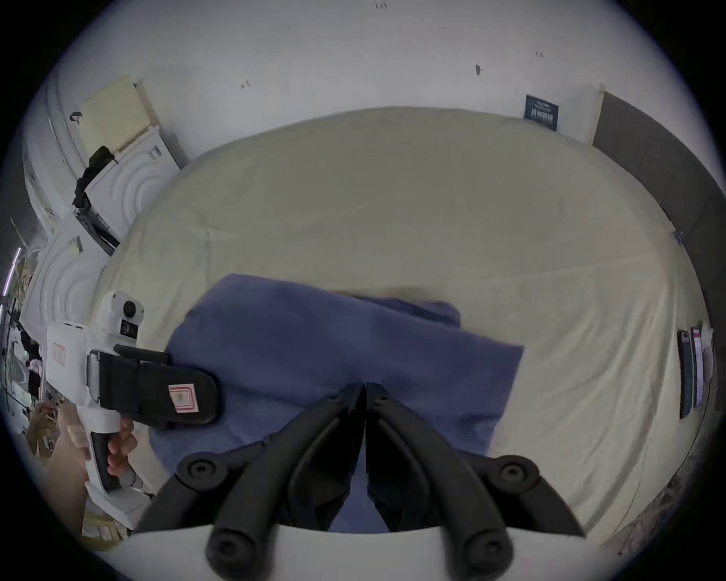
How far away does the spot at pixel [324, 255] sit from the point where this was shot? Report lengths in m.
Close to 0.216 m.
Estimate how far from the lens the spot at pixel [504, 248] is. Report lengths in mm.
Approximately 190 mm.
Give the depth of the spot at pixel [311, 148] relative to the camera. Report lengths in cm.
Depth: 41.7 cm.
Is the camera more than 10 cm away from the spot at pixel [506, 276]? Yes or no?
yes
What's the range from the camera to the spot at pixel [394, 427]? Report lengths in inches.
Depth: 2.7 in.
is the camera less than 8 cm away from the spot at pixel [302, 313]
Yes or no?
no
